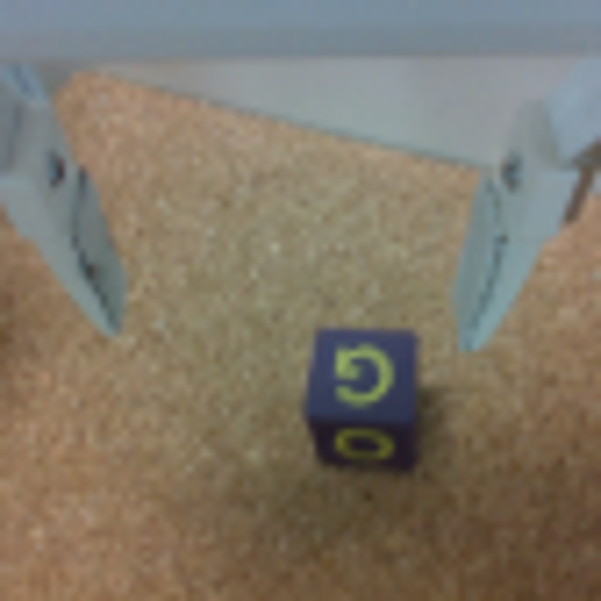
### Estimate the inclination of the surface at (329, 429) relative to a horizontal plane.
88 degrees

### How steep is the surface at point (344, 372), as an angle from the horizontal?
2 degrees

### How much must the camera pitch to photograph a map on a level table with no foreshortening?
36 degrees

